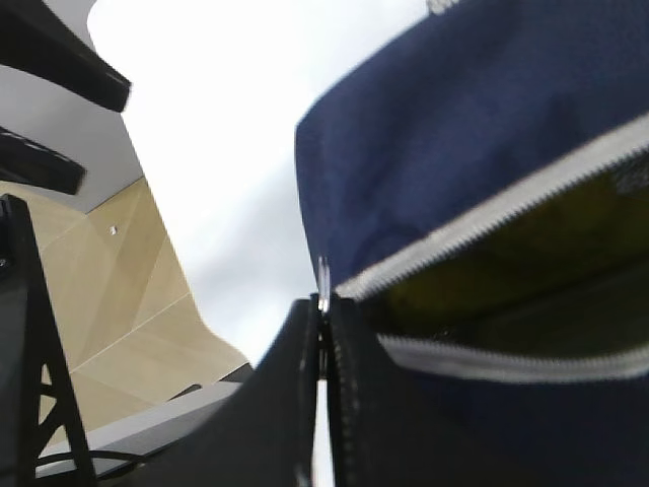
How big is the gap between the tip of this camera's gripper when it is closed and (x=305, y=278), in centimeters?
26.0

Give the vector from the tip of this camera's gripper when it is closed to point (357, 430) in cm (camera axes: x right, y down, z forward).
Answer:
(0.5, 0.2, -5.4)

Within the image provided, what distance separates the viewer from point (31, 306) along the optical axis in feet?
1.566

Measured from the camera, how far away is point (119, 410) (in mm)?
1365

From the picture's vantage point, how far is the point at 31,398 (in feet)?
1.607

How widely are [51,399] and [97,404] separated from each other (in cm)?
97.6

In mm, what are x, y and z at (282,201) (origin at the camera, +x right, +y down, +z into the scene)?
(-37, -20, 412)

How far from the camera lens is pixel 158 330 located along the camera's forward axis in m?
1.384

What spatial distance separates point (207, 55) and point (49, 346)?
0.328 meters

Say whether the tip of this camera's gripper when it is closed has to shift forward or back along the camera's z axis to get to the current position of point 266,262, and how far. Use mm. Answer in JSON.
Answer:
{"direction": "forward", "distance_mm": 277}

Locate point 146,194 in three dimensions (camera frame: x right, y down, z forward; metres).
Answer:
(-0.563, -0.097, 1.560)

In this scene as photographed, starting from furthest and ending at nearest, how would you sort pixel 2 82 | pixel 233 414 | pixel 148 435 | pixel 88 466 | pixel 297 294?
pixel 2 82
pixel 148 435
pixel 88 466
pixel 297 294
pixel 233 414

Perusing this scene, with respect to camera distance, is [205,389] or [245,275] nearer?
[245,275]

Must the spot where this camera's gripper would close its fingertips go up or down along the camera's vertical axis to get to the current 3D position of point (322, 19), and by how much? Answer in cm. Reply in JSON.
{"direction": "up", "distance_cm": 21.0}

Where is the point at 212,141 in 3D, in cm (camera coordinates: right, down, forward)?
(-10.5, -7.7, 45.9)

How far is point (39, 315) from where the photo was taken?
0.484 meters

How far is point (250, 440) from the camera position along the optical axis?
65 mm

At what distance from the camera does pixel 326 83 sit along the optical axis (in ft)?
1.402

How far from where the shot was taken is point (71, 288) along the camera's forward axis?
1.548 metres

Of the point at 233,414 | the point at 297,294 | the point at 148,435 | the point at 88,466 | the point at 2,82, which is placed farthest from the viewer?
the point at 2,82

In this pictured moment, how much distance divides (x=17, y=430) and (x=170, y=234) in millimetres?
250

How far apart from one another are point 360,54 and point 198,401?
30.44 inches

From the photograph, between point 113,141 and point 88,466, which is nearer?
point 88,466

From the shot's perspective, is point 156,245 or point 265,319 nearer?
point 265,319

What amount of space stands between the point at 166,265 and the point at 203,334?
24.7 cm

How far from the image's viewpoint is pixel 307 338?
0.313 ft
